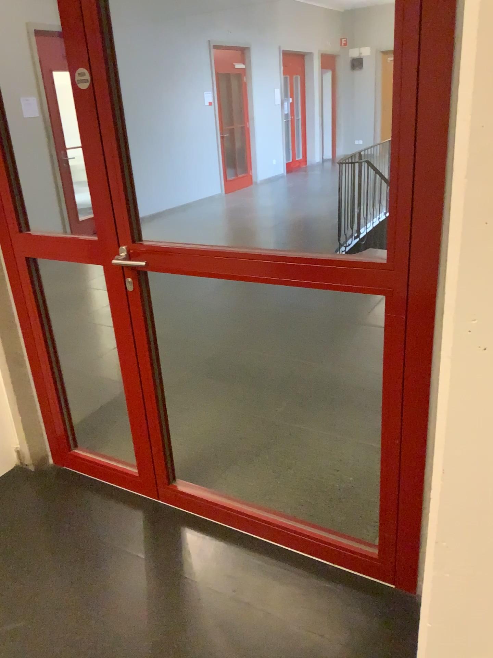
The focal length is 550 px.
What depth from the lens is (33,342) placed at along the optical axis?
228 centimetres

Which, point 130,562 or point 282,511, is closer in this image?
point 130,562

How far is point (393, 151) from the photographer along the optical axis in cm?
132

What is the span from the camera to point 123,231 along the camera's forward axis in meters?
1.86

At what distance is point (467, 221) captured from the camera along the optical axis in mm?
704

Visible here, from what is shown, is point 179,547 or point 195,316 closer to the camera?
point 179,547

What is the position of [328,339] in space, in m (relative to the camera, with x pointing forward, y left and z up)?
(3.68, -0.56, -0.12)

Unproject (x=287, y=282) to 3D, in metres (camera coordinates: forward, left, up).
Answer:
(1.58, -0.12, 0.11)

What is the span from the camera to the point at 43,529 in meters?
2.15

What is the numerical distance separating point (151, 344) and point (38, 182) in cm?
80

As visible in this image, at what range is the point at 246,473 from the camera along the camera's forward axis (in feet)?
7.96

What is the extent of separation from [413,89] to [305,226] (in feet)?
9.70

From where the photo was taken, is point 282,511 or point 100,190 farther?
point 282,511

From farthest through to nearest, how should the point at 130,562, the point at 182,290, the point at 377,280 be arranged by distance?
the point at 182,290 > the point at 130,562 > the point at 377,280

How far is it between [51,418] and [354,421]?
4.72 feet

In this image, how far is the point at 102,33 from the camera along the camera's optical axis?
1.68 meters

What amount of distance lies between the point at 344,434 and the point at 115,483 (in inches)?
42.7

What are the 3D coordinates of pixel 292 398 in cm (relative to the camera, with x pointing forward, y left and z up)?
(300, -26, -42)

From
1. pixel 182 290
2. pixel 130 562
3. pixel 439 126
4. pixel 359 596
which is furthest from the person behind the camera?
pixel 182 290

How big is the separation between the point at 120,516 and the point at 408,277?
4.91ft

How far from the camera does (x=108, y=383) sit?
10.1 feet

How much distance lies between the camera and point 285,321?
4.00m

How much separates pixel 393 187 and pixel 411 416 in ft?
2.09
